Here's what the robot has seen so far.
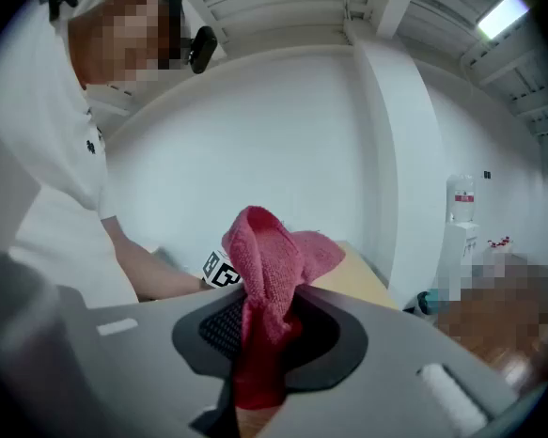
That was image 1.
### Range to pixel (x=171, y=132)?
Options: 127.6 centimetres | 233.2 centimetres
127.6 centimetres

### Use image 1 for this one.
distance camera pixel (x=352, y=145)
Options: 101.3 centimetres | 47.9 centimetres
101.3 centimetres

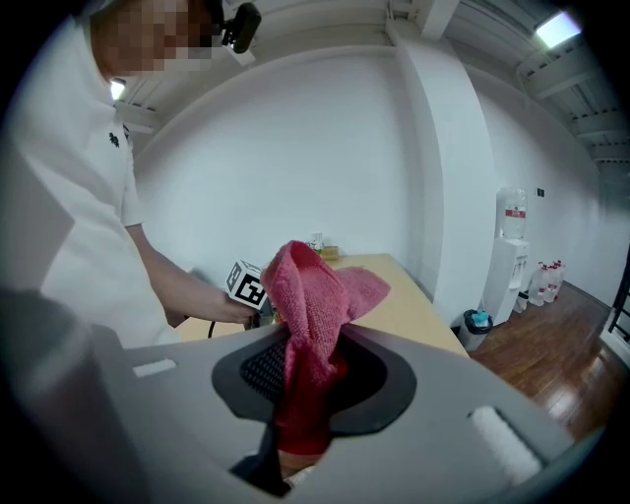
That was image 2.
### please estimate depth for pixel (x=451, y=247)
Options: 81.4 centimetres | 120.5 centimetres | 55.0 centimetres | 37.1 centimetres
81.4 centimetres

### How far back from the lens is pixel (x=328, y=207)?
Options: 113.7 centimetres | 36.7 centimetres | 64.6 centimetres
113.7 centimetres

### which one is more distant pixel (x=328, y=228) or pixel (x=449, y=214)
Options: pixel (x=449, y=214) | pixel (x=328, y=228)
pixel (x=328, y=228)

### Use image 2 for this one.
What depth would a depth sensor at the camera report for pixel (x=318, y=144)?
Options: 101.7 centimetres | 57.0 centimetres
101.7 centimetres

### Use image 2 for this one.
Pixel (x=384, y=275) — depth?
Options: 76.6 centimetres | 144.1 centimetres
76.6 centimetres

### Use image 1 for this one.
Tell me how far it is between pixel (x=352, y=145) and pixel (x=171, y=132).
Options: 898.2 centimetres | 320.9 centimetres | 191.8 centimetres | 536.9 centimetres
191.8 centimetres

